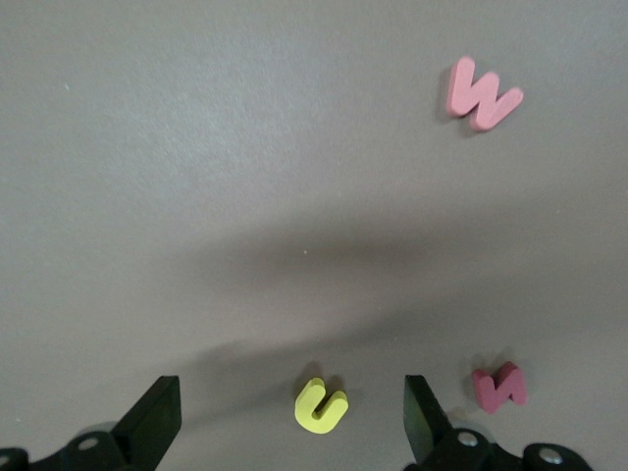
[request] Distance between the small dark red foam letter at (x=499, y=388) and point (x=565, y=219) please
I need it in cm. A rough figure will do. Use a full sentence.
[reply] The 3D distance between the small dark red foam letter at (x=499, y=388) and point (x=565, y=219) comes to 10 cm.
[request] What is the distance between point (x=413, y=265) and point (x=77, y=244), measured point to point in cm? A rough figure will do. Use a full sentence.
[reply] Going straight from point (x=413, y=265) to point (x=77, y=244) covers 17 cm.
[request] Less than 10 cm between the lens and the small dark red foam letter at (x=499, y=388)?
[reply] No
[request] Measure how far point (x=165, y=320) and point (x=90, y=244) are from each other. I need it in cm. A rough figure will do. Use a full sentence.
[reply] A straight line from point (x=165, y=320) to point (x=90, y=244) would be 5 cm long.
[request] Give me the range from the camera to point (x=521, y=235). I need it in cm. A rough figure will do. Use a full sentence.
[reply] The camera is separated from point (x=521, y=235) by 20 cm.
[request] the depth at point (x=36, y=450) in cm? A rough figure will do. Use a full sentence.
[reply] From where the picture was taken, point (x=36, y=450) is about 20 cm away.
